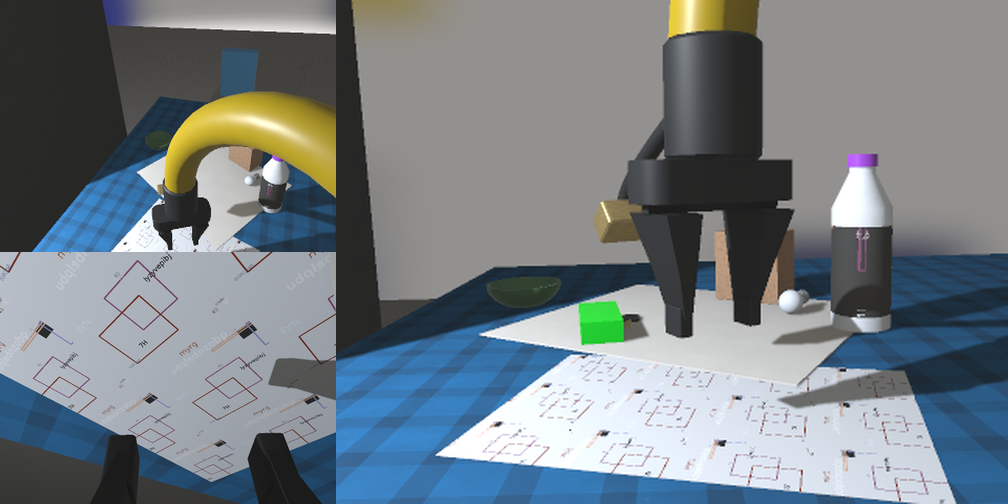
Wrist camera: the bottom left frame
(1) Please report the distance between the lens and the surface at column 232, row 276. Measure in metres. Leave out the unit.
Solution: 0.12
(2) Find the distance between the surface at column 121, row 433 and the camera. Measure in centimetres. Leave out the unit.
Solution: 21
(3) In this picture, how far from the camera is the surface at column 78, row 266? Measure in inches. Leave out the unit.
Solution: 5
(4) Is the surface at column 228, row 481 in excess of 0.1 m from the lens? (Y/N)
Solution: Y
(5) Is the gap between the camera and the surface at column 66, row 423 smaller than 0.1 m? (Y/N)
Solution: N
